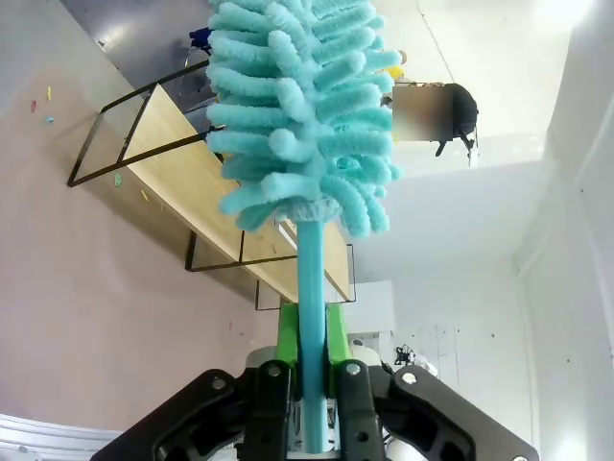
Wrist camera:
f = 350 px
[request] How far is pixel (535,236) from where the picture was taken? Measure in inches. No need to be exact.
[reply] 107 in
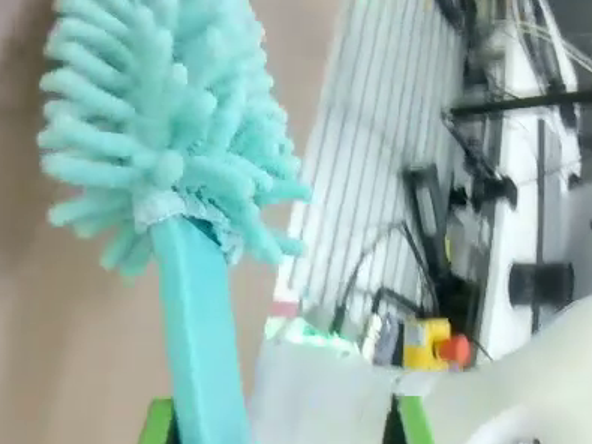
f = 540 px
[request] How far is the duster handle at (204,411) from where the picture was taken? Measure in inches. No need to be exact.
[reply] 5 in
